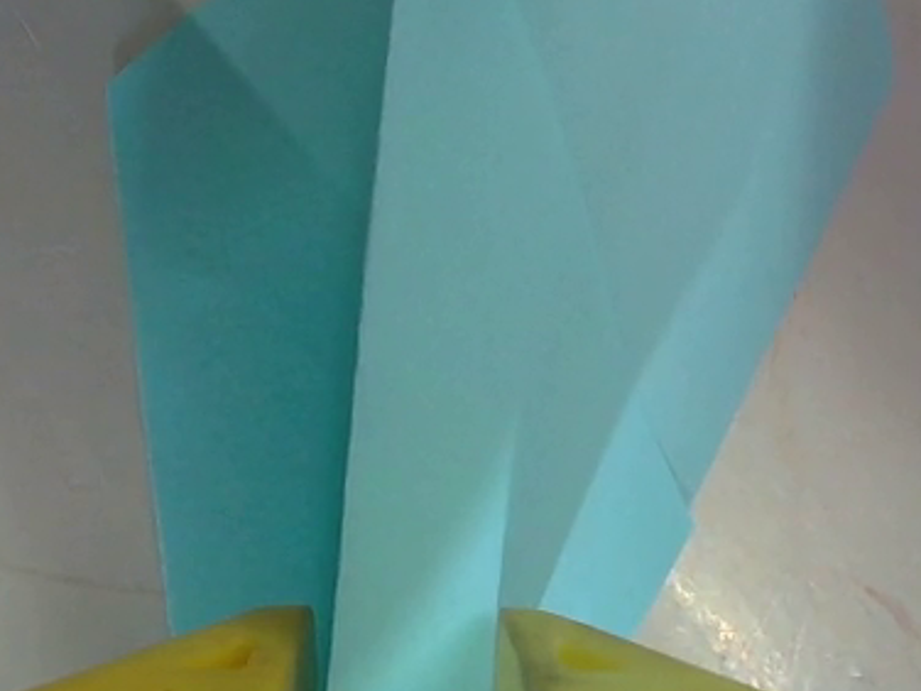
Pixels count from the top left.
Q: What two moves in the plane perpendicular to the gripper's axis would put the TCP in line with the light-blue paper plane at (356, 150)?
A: 8 millimeters to the left, 31 millimeters up
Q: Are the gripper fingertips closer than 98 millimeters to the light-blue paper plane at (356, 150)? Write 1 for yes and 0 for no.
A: 1
